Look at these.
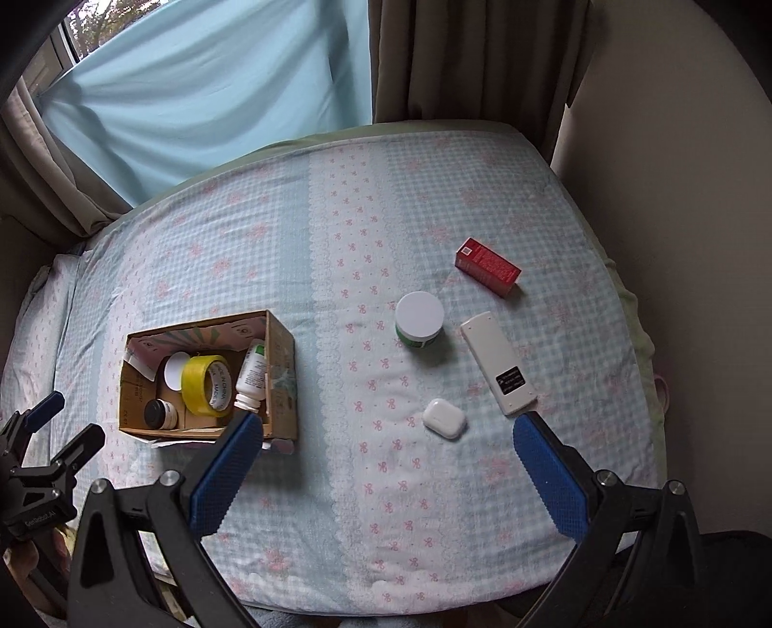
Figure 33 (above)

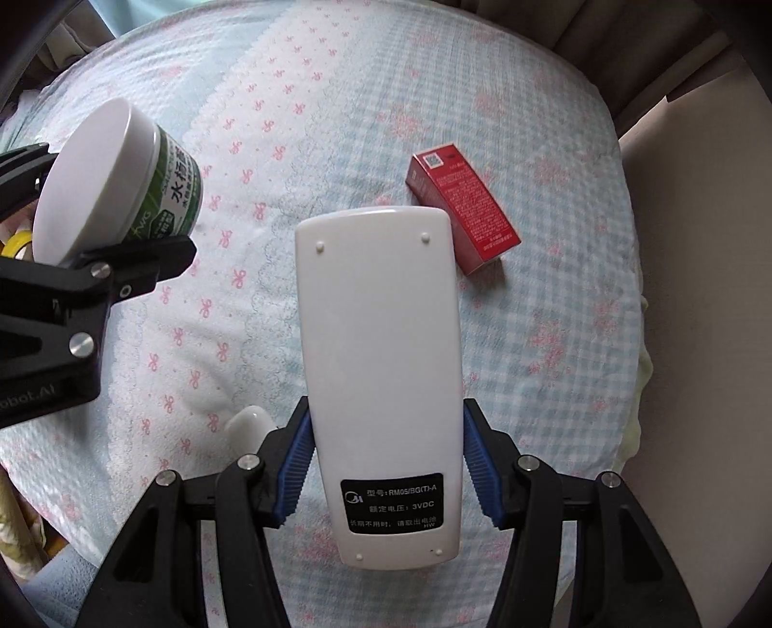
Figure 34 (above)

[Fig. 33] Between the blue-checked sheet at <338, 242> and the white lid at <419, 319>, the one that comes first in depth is the white lid.
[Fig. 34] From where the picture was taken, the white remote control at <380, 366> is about 100 mm away.
